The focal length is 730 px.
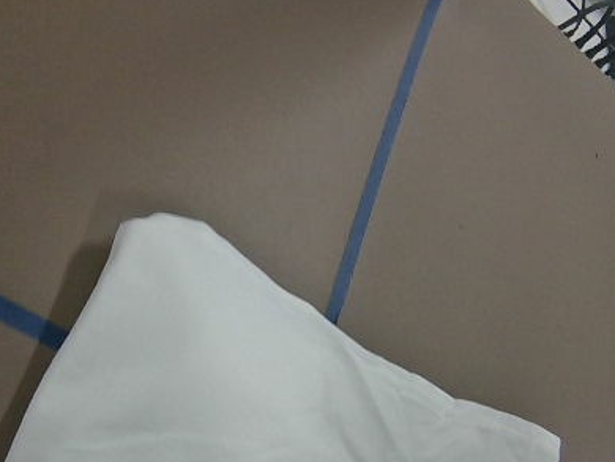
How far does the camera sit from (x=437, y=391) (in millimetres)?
444

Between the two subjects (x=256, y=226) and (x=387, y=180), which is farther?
(x=387, y=180)

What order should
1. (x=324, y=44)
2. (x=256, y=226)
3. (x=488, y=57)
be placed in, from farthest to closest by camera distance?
(x=488, y=57)
(x=324, y=44)
(x=256, y=226)

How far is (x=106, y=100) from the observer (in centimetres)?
36.7

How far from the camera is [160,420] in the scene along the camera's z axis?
337 mm

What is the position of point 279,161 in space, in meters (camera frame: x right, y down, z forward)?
(-0.016, -0.039, 0.420)

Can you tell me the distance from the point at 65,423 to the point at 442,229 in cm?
27.3

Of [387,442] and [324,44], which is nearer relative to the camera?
[387,442]

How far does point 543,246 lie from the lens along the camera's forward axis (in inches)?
21.24

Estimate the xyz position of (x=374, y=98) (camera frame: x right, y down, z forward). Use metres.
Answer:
(0.042, -0.083, 0.477)

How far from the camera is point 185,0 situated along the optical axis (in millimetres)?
410

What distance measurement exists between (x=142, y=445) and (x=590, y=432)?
33.4 cm

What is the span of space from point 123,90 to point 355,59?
0.538 feet

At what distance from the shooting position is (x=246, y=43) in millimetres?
428

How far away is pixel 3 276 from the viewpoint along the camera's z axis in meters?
0.314

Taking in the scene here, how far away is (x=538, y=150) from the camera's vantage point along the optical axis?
563 mm

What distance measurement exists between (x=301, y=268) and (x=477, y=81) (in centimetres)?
21.8

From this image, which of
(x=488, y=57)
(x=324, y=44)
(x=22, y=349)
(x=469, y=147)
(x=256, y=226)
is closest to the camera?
(x=22, y=349)

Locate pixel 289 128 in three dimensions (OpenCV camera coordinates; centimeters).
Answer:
(-1.1, -5.9, 43.1)

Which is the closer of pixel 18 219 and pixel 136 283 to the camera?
pixel 18 219

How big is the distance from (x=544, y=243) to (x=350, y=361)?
0.670 feet

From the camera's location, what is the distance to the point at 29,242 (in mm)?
324

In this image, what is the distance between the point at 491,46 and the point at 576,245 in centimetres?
15.9
